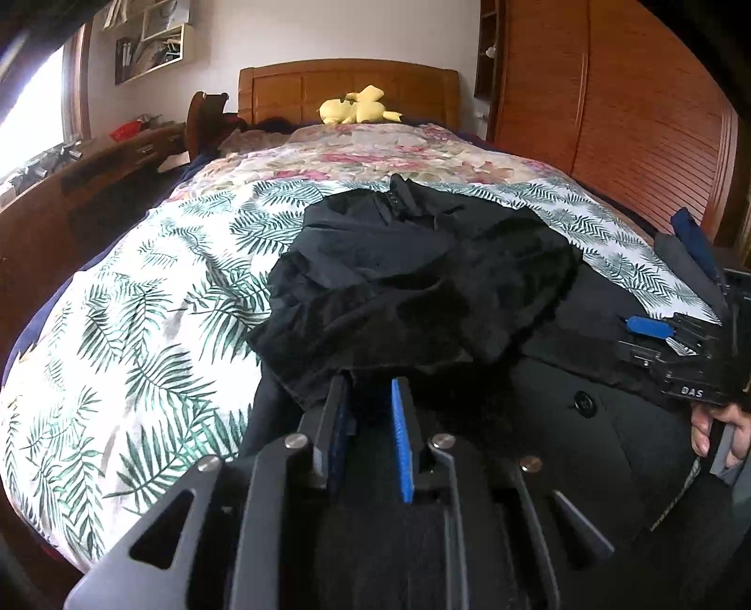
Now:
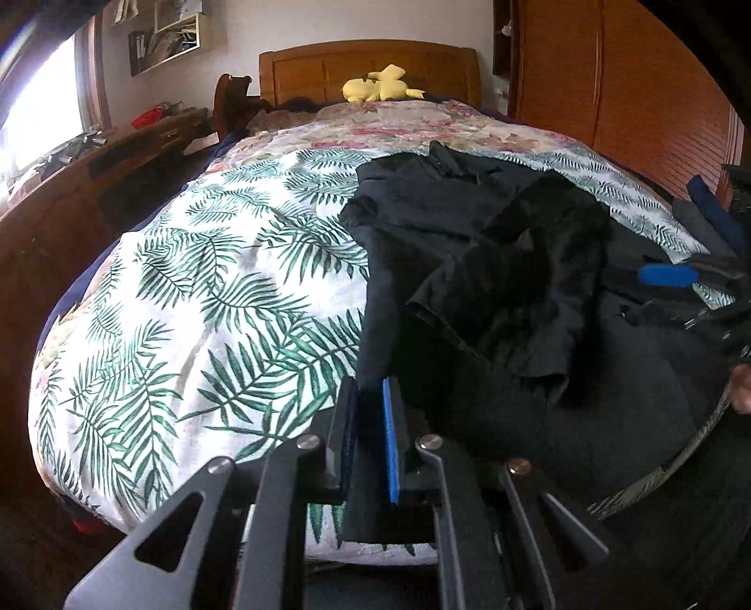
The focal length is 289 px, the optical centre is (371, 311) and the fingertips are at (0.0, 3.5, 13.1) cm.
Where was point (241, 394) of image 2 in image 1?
[150, 483]
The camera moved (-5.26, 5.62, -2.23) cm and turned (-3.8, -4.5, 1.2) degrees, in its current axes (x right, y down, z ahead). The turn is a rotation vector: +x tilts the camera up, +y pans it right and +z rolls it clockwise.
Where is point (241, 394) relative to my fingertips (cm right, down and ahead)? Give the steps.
In image 1: (150, 483)
Lens distortion: too large to triangulate
Estimated depth ≈ 16.3 cm
Right of the camera ≈ -8.2 cm
Down from the camera ≈ 5.2 cm
From the fingertips = (right, down, depth) - fingertips = (-8.2, 5.2, 16.3) - (0.0, 3.5, 13.1) = (-8.2, 1.7, 3.2) cm
Between the fingers? no
